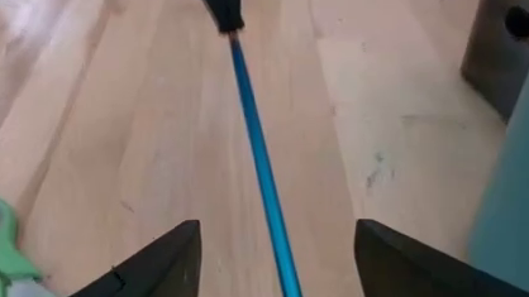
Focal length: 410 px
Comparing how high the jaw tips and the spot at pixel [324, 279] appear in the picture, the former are higher.
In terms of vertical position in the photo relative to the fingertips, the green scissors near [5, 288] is further down.
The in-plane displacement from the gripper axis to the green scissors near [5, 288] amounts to 0.125m to the left and 0.072m down.
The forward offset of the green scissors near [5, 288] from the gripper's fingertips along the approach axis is 0.071m.
